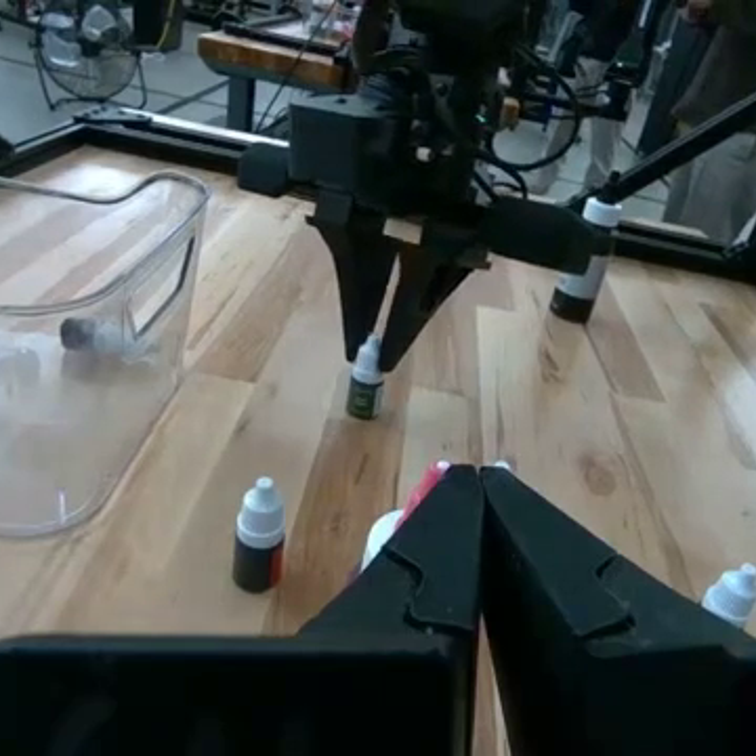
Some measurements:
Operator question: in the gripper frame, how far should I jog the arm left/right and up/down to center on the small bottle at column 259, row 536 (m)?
left by 0.072 m; down by 0.083 m

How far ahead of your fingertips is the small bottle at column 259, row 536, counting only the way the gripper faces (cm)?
approx. 12.0 cm

